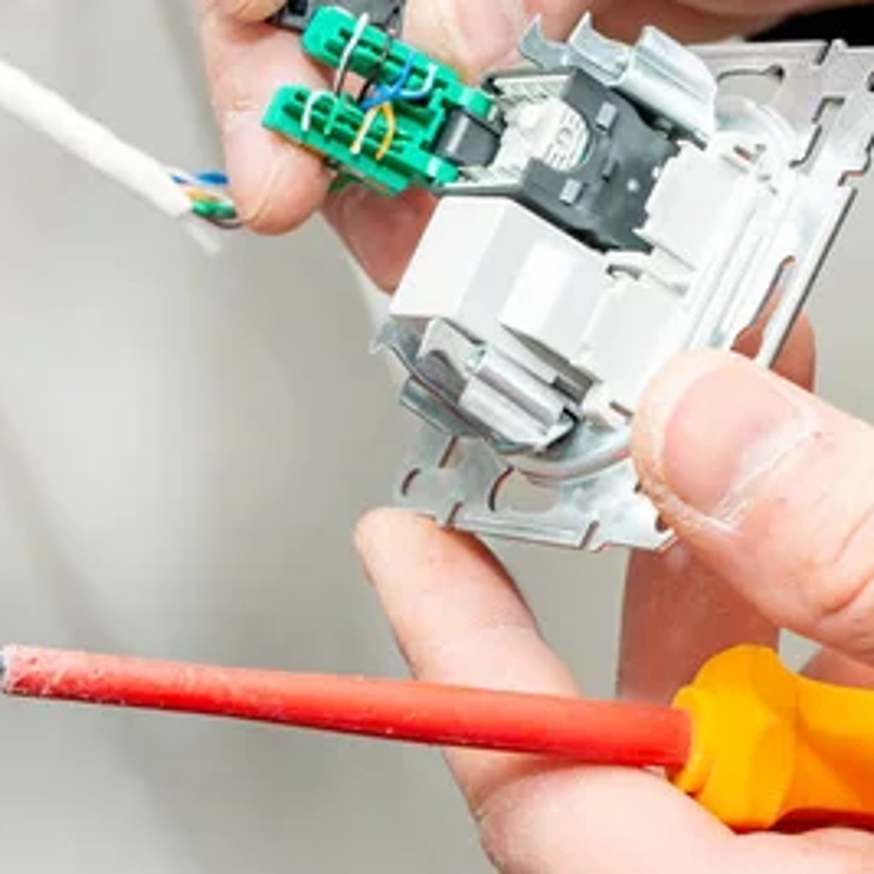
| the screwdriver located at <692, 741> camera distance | 32.8 cm |
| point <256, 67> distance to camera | 38.2 cm |
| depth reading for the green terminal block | 35.9 cm |
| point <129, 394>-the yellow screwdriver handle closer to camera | the yellow screwdriver handle |
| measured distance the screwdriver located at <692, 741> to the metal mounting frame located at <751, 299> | 6.1 cm |
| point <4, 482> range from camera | 45.5 cm |
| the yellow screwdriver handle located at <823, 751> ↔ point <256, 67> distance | 13.4 cm |
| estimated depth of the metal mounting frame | 34.0 cm |
